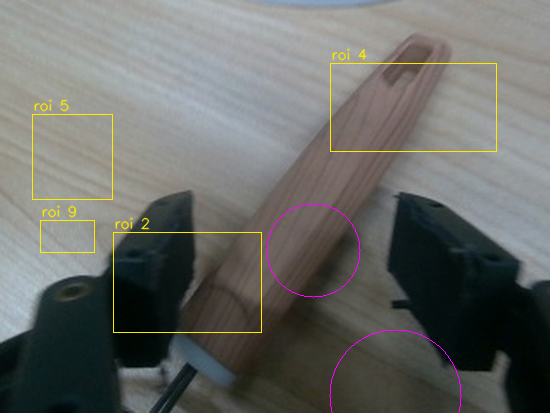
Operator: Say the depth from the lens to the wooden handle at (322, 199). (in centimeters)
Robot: ~10.9cm.
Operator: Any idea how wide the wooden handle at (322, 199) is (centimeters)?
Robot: ~2.3cm.
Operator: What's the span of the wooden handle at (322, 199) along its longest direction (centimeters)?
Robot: ~11.7cm.
